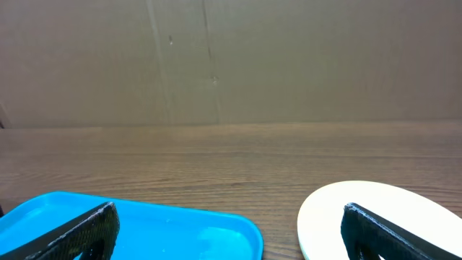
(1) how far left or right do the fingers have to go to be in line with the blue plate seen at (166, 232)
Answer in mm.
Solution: left by 89 mm
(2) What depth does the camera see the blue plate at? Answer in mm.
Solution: approx. 329 mm
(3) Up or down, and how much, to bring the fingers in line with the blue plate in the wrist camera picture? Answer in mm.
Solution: down by 198 mm
